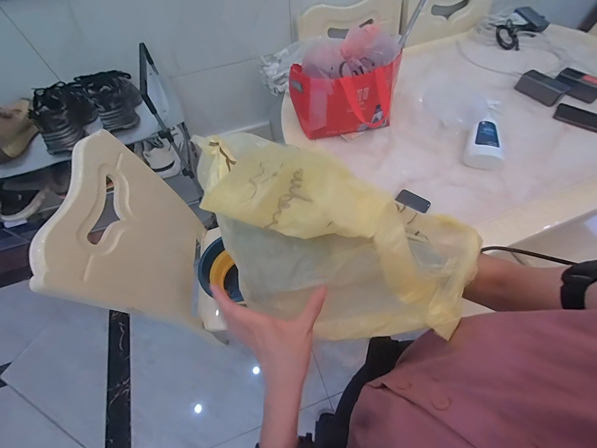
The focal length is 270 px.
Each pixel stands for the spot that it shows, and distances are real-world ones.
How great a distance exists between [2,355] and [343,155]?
192.3cm

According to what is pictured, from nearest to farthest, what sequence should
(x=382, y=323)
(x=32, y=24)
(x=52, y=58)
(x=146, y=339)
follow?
(x=382, y=323) < (x=32, y=24) < (x=52, y=58) < (x=146, y=339)

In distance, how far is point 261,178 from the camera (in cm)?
27.8

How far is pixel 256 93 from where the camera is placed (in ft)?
3.921

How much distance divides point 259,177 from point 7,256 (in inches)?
88.45

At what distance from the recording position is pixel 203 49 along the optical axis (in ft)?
3.934

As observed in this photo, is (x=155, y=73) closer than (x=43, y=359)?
Yes

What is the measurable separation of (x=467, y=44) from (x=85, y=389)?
7.551 ft

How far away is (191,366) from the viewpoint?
1.272 meters

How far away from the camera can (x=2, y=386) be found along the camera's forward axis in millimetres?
1248

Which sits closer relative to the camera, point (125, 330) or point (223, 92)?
point (223, 92)

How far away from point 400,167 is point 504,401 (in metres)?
0.646

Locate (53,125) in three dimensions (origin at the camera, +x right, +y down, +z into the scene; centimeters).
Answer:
(-67.2, -27.1, 72.9)

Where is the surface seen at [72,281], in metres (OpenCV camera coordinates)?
(-0.409, 0.105, 0.482)

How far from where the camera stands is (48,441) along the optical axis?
1.172 meters

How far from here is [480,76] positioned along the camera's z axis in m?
0.988

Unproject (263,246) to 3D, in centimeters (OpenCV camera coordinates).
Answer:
(-4.3, 2.7, 32.4)

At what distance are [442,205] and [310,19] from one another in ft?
2.763

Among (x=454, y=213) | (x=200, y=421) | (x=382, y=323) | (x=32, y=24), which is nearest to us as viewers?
(x=382, y=323)

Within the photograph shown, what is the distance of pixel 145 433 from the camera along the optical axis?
113.3 centimetres

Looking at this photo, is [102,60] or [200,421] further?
[200,421]

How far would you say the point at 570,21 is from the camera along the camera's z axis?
1565mm

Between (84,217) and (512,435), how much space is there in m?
0.702
